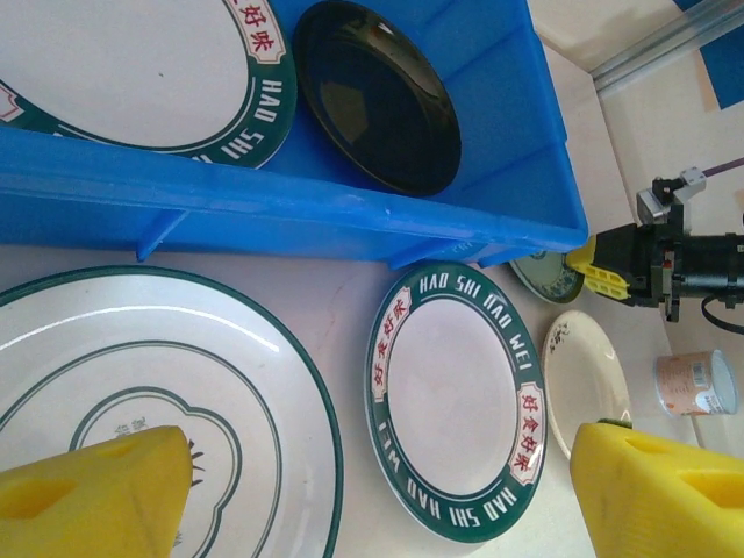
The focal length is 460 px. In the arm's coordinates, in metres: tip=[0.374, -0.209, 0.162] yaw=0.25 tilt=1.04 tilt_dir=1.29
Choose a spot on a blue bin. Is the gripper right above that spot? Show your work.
Blue bin: at (71, 192)
Where the gripper would land: (167, 458)
Gap right in the picture ~ -0.061 m
Gap up in the picture ~ 0.062 m
Picture right, in the arm's axes = (cos(yaw), sin(yaw)) = (cos(0.25), sin(0.25)) = (0.969, 0.247)
Picture up, in the arm's axes = (-sin(yaw), cos(yaw)) = (-0.247, 0.969)
Move = gap right * picture right + gap up * picture up = -0.061 * (0.969, 0.247) + 0.062 * (-0.247, 0.969) = (-0.074, 0.045) m
Target = tip + move = (0.374, -0.209) + (-0.074, 0.045) = (0.300, -0.164) m
Length of the move = sqrt((-0.074)**2 + 0.045**2) = 0.087 m
Lined up (within 0.02 m)? 0.087 >= 0.02, so no
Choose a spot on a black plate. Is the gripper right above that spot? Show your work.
Black plate: at (378, 98)
Where the gripper would land: (167, 458)
Gap right in the picture ~ 0.102 m
Gap up in the picture ~ 0.243 m
Picture right, in the arm's axes = (cos(yaw), sin(yaw)) = (cos(0.25), sin(0.25)) = (0.969, 0.247)
Picture up, in the arm's axes = (-sin(yaw), cos(yaw)) = (-0.247, 0.969)
Move = gap right * picture right + gap up * picture up = 0.102 * (0.969, 0.247) + 0.243 * (-0.247, 0.969) = (0.039, 0.261) m
Target = tip + move = (0.374, -0.209) + (0.039, 0.261) = (0.413, 0.052) m
Length of the move = sqrt(0.039**2 + 0.261**2) = 0.264 m
Lined up (within 0.02 m)? 0.264 >= 0.02, so no
